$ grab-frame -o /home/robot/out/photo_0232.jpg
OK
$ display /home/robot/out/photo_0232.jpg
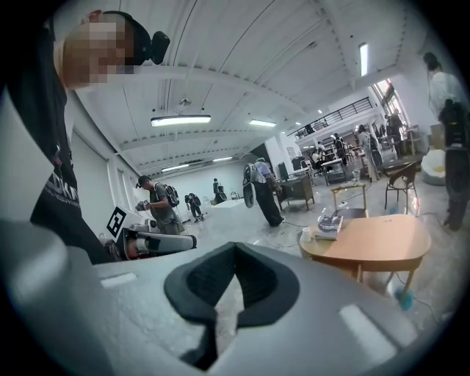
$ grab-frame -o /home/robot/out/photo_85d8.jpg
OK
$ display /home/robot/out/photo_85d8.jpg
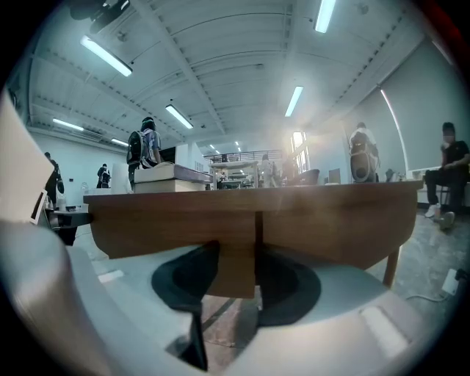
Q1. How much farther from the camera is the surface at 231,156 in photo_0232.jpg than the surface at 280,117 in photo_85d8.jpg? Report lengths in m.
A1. 1.65

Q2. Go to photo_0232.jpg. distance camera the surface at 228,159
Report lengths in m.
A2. 5.03

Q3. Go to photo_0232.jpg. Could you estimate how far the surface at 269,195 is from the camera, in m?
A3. 2.03

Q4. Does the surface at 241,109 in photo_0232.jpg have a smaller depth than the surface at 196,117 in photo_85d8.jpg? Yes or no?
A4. Yes

